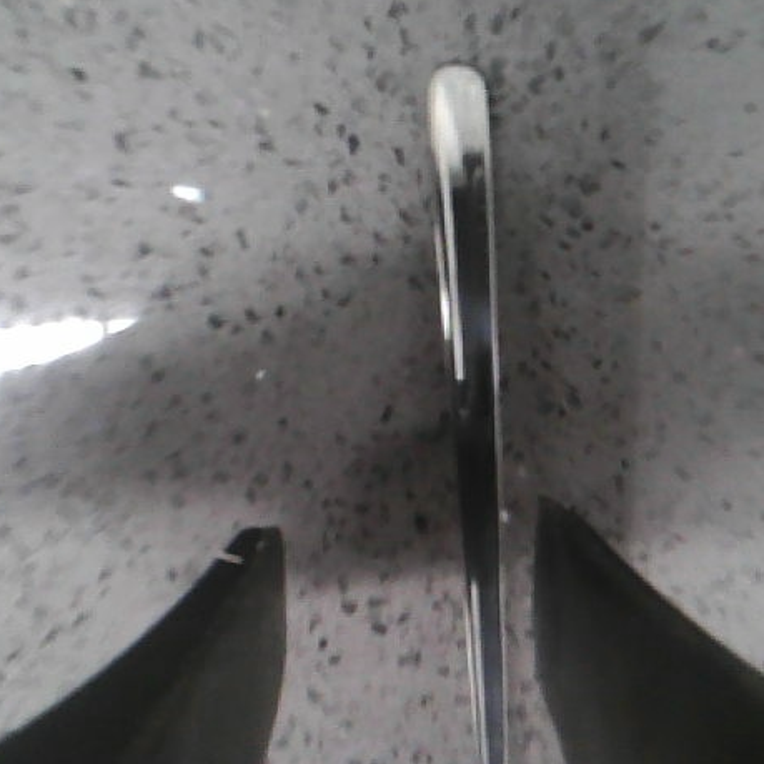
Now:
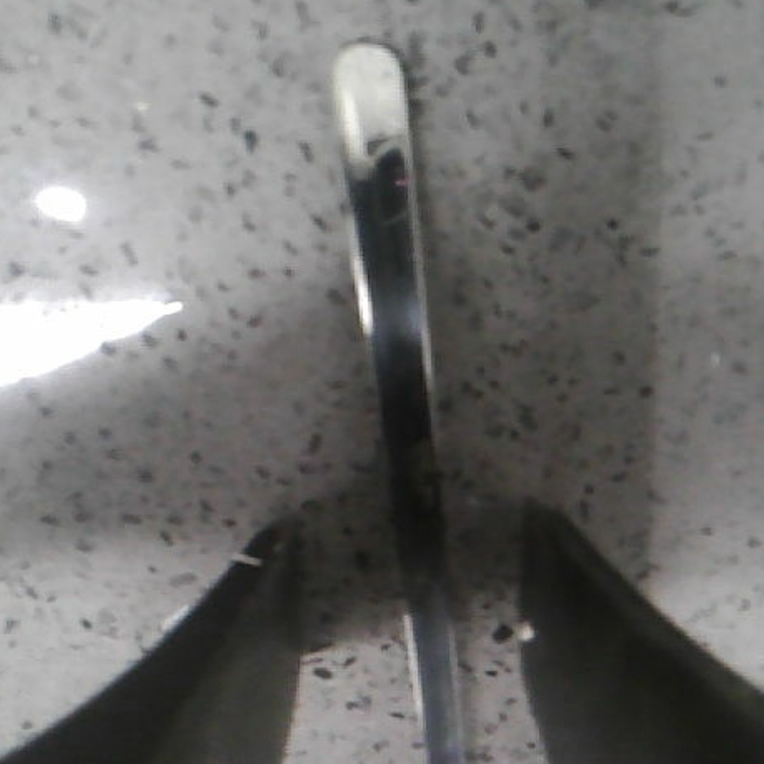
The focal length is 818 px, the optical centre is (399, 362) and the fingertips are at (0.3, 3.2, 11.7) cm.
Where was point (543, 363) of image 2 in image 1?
[590, 348]
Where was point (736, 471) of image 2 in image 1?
[755, 453]
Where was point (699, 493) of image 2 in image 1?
[722, 471]
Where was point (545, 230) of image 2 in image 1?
[597, 230]
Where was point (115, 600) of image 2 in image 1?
[200, 553]
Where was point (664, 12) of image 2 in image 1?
[705, 48]
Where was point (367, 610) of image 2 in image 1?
[422, 570]
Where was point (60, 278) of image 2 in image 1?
[181, 258]
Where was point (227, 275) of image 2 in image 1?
[323, 260]
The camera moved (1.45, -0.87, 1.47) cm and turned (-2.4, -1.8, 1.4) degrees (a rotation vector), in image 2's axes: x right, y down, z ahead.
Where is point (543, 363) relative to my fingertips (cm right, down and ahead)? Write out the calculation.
Same point in image 1: (590, 348)
Lens distortion: small
Without the rotation = (590, 348) rotated by (2.4, 1.8, -1.4) degrees = (617, 308)
Disparity in x = 617 - 543 = 74 px
Pixels from centre = 617 - 399 = 218 px
Depth = (focal length · move right - pixels from centre · move ahead) / disparity = (818 · 1.45 - 218 · 1.47) / 74 = (1186.1 - 320.46) / 74 = 865.64 / 74 = 11.7 cm
Right of the camera = (x - centre x) · depth / focal length = (543 - 399) · 11.7 / 818 = 2.1 cm
Down from the camera = (y - centre y) · depth / focal length = (363 - 362) · 11.7 / 818 = 0.0 cm
Offset = (right, down, depth) - fingertips = (2.1, 0.0, 11.7) - (0.3, 3.2, 11.7) = (1.8, -3.2, 0.0) cm
Between the fingers? no
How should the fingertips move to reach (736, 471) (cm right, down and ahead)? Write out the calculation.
Same point in image 1: (755, 453)
Lens distortion: small
Without the rotation = (755, 453) rotated by (2.4, 1.8, -1.4) degrees = (786, 410)
Disparity in y = 410 - 471 = -61 px
Pixels from centre = 410 - 362 = 48 px
Depth = (focal length · move down - pixels from centre · move ahead) / disparity = (818 · (-0.87) - 48 · 1.47) / (-61) = (-711.66 - 70.56) / (-61) = -782.22 / (-61) = 12.8 cm
Right of the camera = (x - centre x) · depth / focal length = (736 - 399) · 12.8 / 818 = 5.3 cm
Down from the camera = (y - centre y) · depth / focal length = (471 - 362) · 12.8 / 818 = 1.7 cm
Offset = (right, down, depth) - fingertips = (5.3, 1.7, 12.8) - (0.3, 3.2, 11.7) = (5.0, -1.5, 1.1) cm
Between the fingers? no
